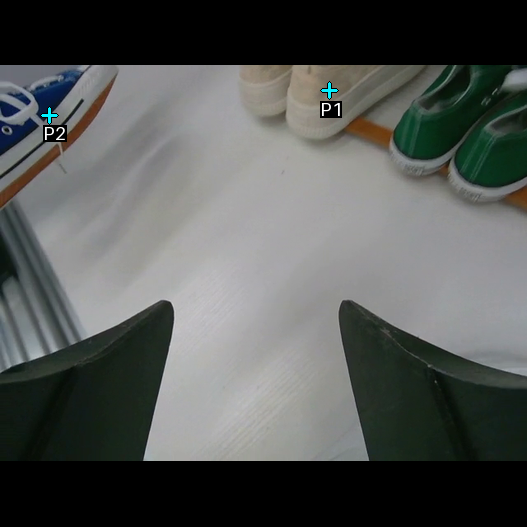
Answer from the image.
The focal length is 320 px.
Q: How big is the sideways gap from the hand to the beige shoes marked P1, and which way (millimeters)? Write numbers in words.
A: right: seventy-nine millimetres
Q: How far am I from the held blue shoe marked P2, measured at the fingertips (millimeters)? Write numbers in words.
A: three hundred sixty-seven millimetres
